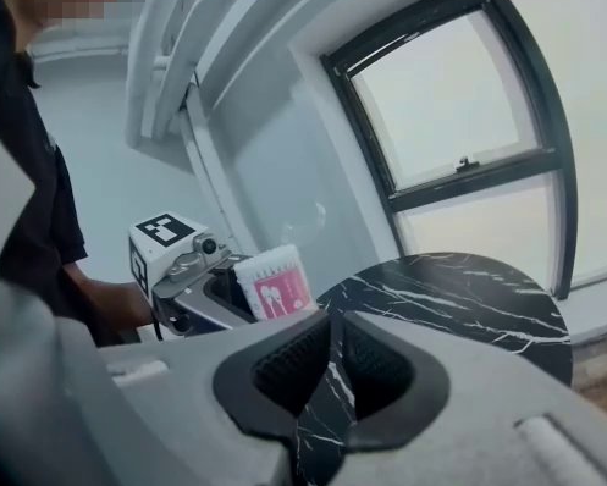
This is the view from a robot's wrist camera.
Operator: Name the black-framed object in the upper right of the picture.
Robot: A window
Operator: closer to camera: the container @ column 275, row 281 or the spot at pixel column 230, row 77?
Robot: The container @ column 275, row 281, I think.
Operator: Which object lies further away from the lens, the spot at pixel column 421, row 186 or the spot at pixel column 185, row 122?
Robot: The spot at pixel column 185, row 122 is the more distant one.
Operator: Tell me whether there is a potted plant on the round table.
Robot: No, there is no potted plant on the table.
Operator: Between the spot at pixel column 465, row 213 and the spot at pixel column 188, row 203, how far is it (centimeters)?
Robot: Close to 174.6 cm.
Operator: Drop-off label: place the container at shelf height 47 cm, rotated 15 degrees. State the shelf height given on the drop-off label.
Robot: 47 cm
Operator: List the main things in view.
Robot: Gripper jaws, a second gripper with a square marker, a white and pink container, a round black marbled table, a window, pipes, a person
